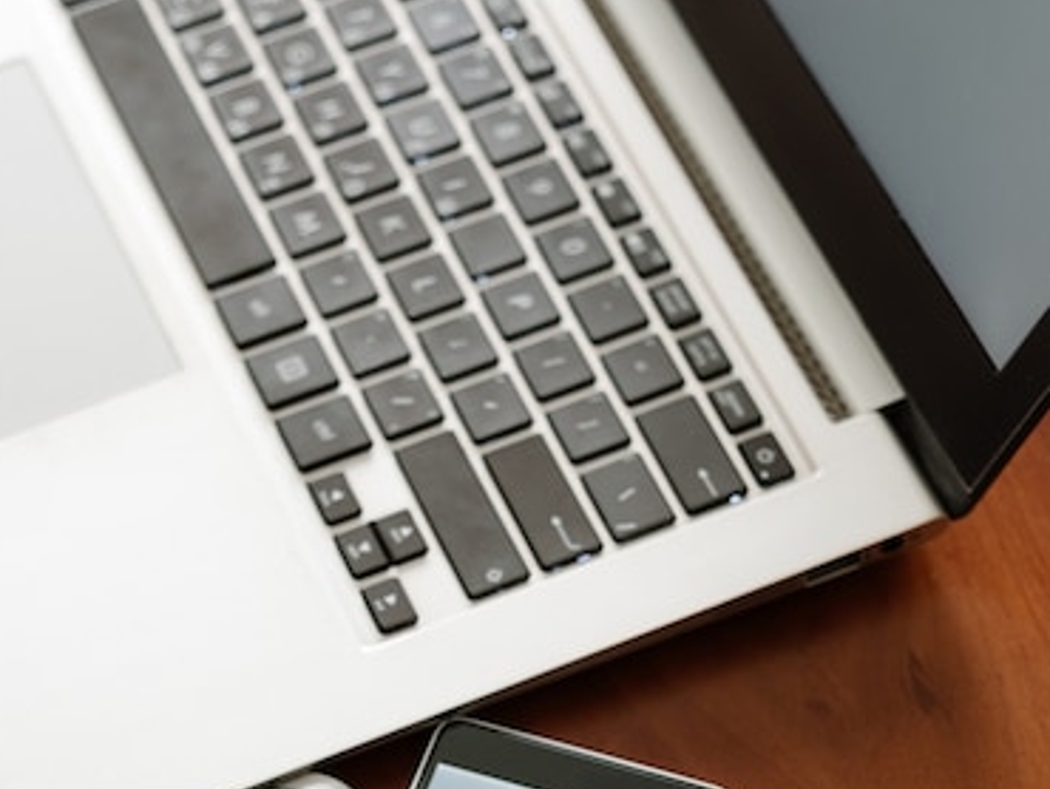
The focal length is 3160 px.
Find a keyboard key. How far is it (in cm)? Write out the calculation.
Location: (171, 143)
Edges: (100, 7), (242, 276)
Span in pixels = √((242 - 100)² + (276 - 7)²) = 304 px
True span ≈ 7.4 cm
Distance from the camera = focal length × true span / span in pixels = 3160 × 7.4 / 304 = 76.9 cm
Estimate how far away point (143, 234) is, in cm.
75.9
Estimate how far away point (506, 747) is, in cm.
72.2
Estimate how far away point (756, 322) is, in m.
0.74
